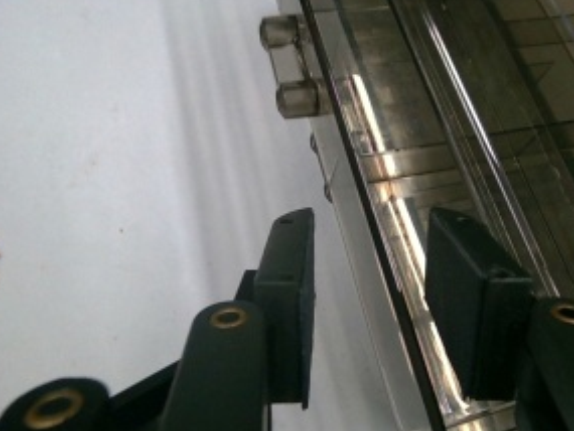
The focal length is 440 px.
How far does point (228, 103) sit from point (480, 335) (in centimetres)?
18.7

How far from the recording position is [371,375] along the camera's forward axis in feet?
0.591

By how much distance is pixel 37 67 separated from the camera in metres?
0.232

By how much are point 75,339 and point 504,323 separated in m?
0.168

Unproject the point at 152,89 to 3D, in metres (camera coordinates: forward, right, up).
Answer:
(0.231, -0.068, 0.064)

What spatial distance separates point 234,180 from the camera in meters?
0.213

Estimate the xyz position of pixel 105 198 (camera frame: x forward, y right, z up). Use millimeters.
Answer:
(206, -81, 8)

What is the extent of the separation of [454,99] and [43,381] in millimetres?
178

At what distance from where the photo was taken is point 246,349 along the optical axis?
6.2 cm

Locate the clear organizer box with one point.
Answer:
[512, 123]

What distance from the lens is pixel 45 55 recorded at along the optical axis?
0.771 ft

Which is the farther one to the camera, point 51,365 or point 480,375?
point 51,365

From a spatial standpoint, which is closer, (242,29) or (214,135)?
(214,135)

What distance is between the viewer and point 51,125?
22.0cm

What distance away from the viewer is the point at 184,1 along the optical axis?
25.6 cm

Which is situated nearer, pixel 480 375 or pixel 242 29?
pixel 480 375

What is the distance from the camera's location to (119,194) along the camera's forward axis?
0.681ft

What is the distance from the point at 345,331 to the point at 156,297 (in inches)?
3.20
